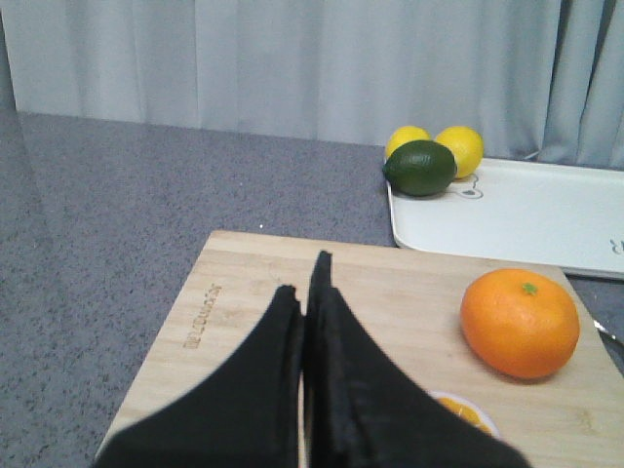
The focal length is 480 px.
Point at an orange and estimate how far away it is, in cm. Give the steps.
Pixel: (519, 316)
Endpoints: (503, 371), (535, 273)
Size in pixels = sqrt((535 - 503)**2 + (371 - 273)**2) = 103 px
Actual size ~ 7.0 cm
Distance from the camera = focal length * actual size / size in pixels = 480 * 7.0 / 103 = 32.6 cm
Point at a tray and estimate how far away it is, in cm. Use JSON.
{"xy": [517, 210], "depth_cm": 57.6}
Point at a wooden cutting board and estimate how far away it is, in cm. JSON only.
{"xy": [564, 419], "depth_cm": 29.7}
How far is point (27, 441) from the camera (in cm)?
27.7
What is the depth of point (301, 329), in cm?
11.6
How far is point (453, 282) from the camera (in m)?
0.41
